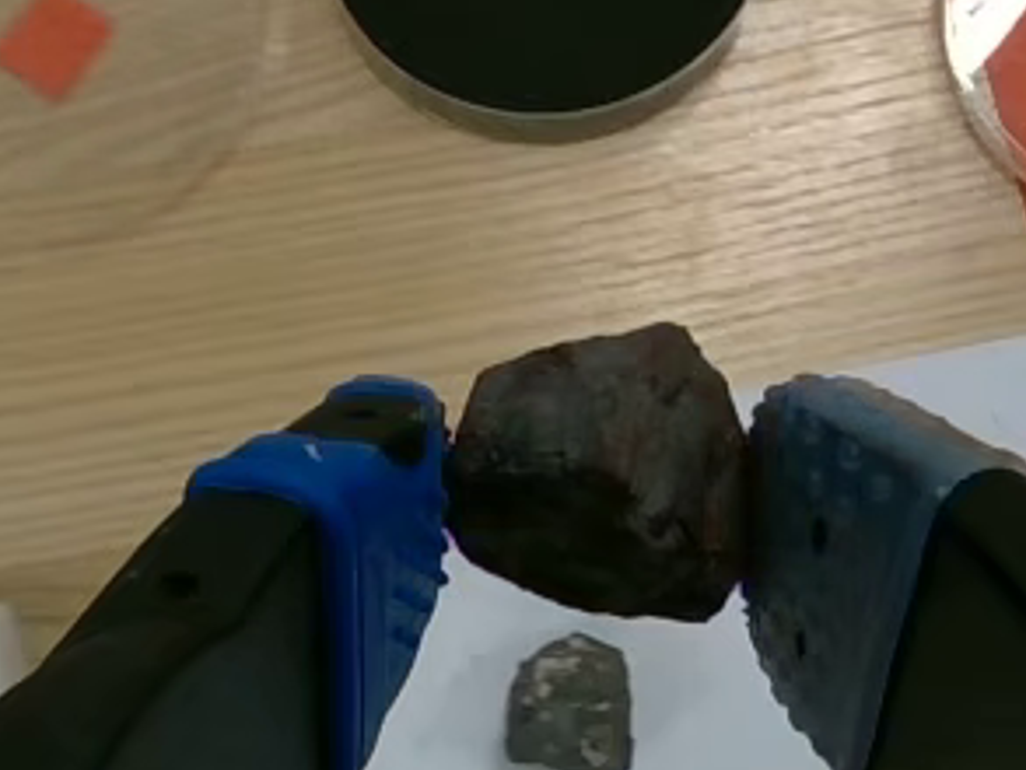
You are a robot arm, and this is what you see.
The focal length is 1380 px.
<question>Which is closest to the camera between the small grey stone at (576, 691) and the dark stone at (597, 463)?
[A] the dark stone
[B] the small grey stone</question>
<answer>A</answer>
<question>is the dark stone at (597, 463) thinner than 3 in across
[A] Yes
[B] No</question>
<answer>A</answer>
